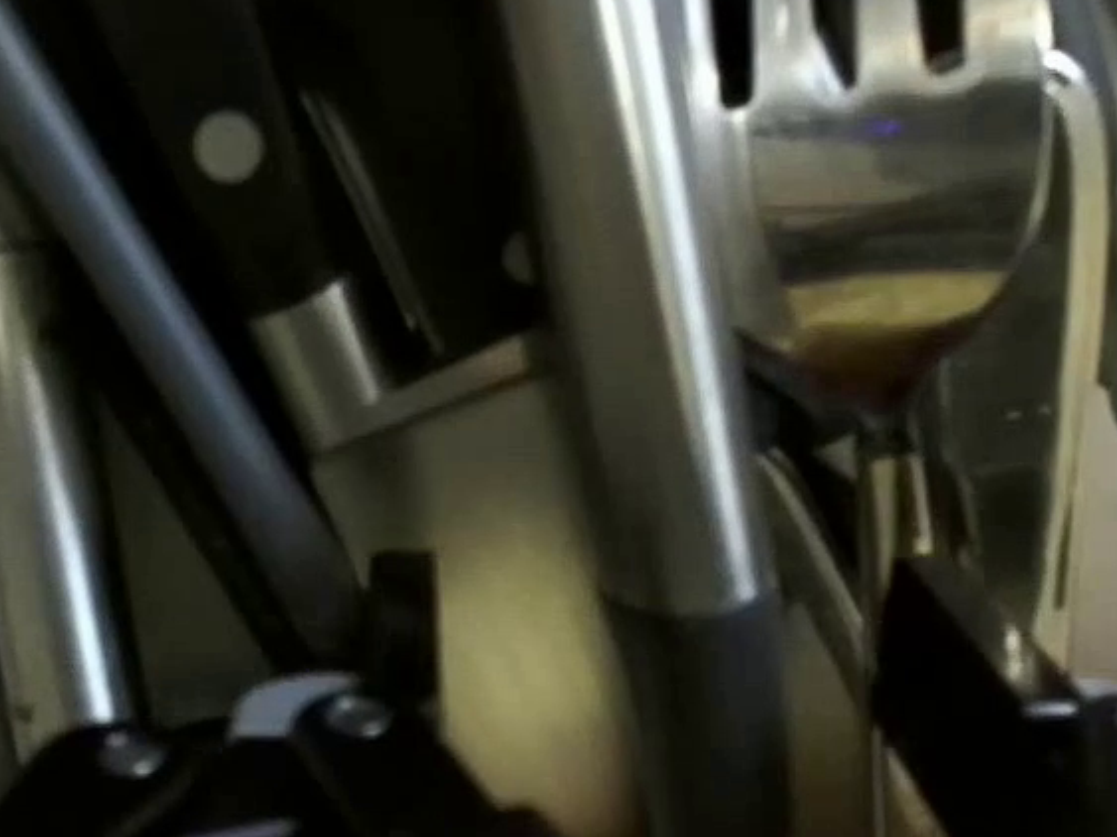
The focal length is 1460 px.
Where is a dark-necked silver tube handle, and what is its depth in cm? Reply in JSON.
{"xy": [620, 223], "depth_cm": 14.7}
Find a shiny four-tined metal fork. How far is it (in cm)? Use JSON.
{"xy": [885, 193], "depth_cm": 15.5}
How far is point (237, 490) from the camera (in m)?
0.173
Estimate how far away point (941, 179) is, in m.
0.153
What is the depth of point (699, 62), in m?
0.156
